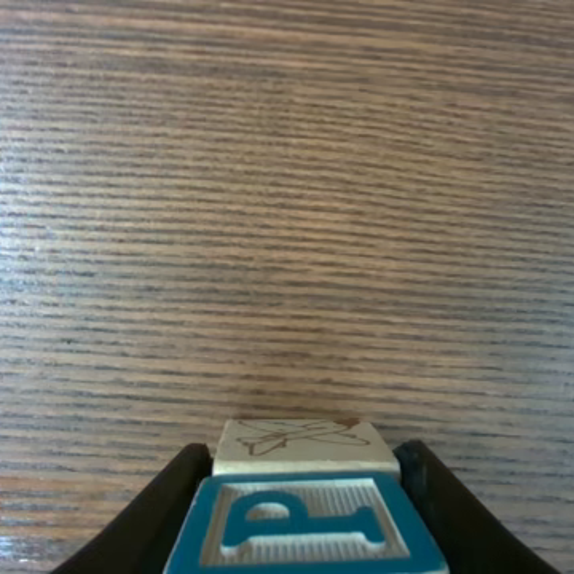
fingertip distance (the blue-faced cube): 30 millimetres.
